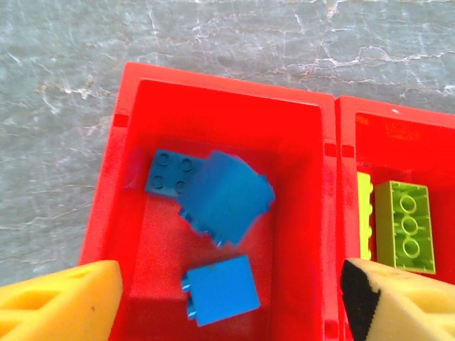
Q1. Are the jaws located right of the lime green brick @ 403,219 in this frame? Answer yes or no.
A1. No

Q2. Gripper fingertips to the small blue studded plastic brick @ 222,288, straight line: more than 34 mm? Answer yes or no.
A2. Yes

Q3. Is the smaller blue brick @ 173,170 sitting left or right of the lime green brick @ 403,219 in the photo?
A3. Left

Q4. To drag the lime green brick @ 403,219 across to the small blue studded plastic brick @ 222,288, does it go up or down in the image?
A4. Down

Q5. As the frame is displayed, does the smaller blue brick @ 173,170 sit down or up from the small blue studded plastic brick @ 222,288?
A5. Up

